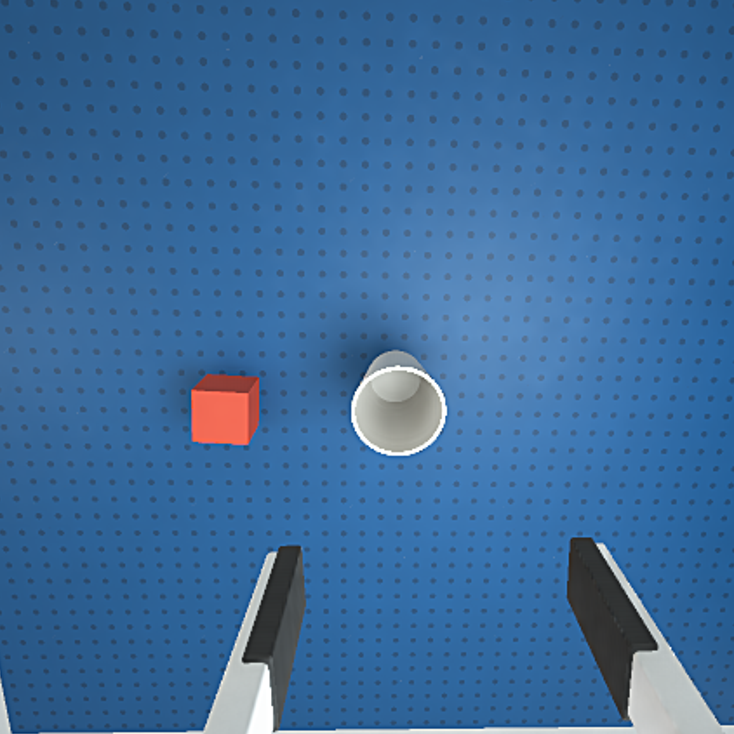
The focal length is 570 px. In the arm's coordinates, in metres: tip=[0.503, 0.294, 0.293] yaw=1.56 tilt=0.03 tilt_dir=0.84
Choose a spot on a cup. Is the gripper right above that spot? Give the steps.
Cup: pixel (397, 406)
Where the gripper would land: (395, 312)
Error right in the picture ≈ -0.001 m
Error up in the picture ≈ -0.087 m
Picture right, in the arm's axes = (cos(yaw), sin(yaw)) = (cos(1.56), sin(1.56)) = (0.011, 1.000)
Picture up, in the arm's axes = (-sin(yaw), cos(yaw)) = (-1.000, 0.011)
Move = error right × picture right + error up × picture up = -0.001 × (0.011, 1.000) + (-0.087) × (-1.000, 0.011) = (0.087, -0.002) m
Target = tip + move = (0.503, 0.294) + (0.087, -0.002) = (0.590, 0.292) m
Distance to move = √(0.087² + (-0.002)²) = 0.087 m
Lined up (within 0.02 m)? 0.087 ≥ 0.02, so no
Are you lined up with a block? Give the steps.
Block: pixel (225, 409)
Where the gripper would land: (395, 312)
Error right in the picture ≈ -0.152 m
Error up in the picture ≈ -0.073 m
Picture right, in the arm's axes = (cos(yaw), sin(yaw)) = (cos(1.56), sin(1.56)) = (0.011, 1.000)
Picture up, in the arm's axes = (-sin(yaw), cos(yaw)) = (-1.000, 0.011)
Move = error right × picture right + error up × picture up = -0.152 × (0.011, 1.000) + (-0.073) × (-1.000, 0.011) = (0.071, -0.153) m
Target = tip + move = (0.503, 0.294) + (0.071, -0.153) = (0.574, 0.141) m
Distance to move = √(0.071² + (-0.153)²) = 0.169 m
Lined up (within 0.02 m)? 0.169 ≥ 0.02, so no
